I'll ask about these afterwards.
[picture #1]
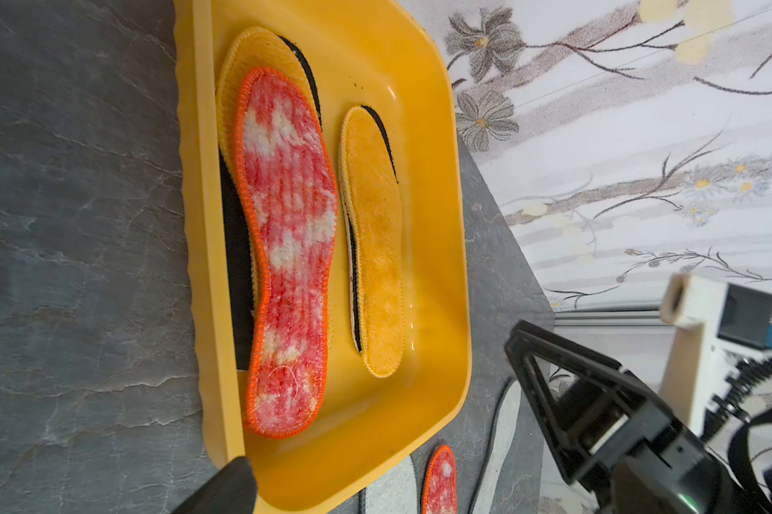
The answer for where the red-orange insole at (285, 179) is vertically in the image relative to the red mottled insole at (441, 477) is up.
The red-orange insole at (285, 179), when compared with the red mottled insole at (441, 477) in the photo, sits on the left.
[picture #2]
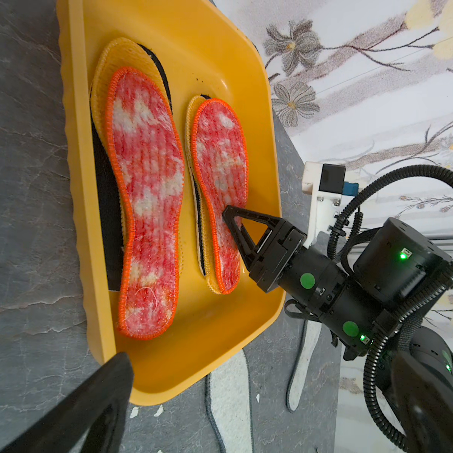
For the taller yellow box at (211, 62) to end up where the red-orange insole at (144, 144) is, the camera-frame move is 1.6 in left, 5.2 in down and 4.0 in back.
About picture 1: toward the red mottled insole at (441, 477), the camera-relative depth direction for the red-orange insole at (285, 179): farther
